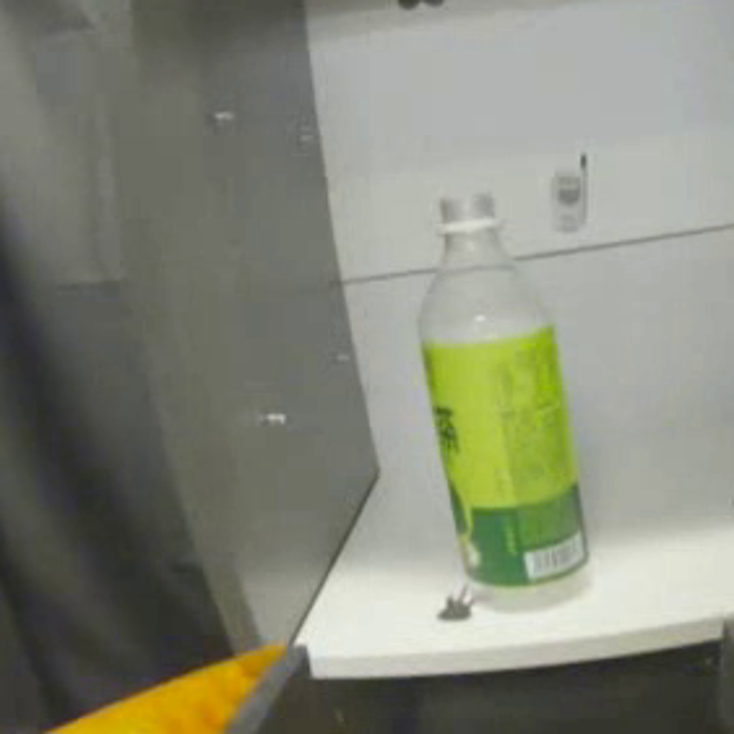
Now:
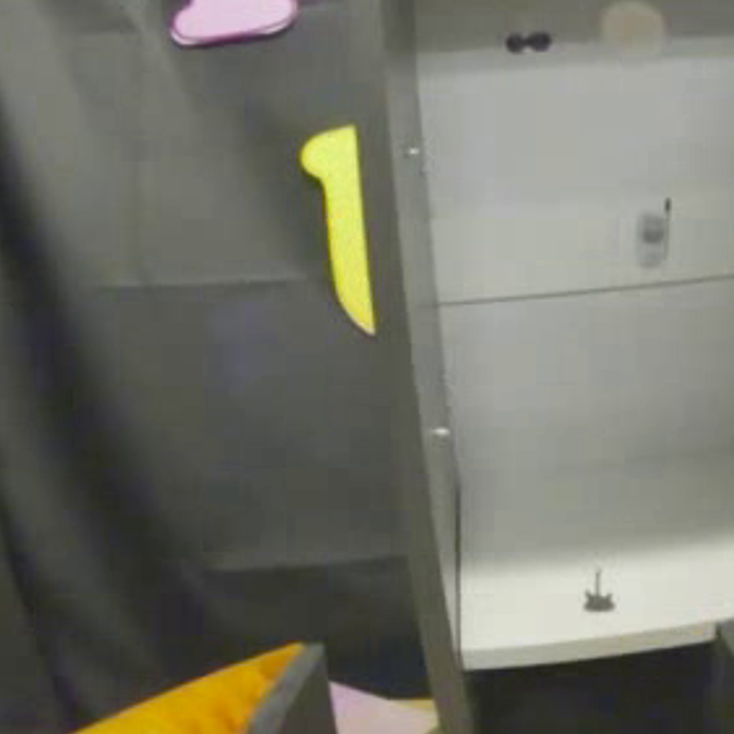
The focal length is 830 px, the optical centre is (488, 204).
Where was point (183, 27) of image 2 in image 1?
hidden
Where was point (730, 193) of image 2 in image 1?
[652, 147]
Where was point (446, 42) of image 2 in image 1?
[335, 5]
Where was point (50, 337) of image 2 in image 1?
[22, 335]
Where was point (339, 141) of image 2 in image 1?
hidden
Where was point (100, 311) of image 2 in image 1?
[66, 307]
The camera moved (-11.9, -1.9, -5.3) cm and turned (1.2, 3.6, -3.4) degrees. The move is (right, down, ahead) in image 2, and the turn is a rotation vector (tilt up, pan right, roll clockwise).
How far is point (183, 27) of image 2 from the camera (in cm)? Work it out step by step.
Same point in image 1: hidden, so can't triangulate
Depth ≈ 112.8 cm
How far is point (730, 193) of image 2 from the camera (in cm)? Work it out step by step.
Same point in image 1: (652, 147)
Lens distortion: too large to triangulate
Depth ≈ 69.3 cm
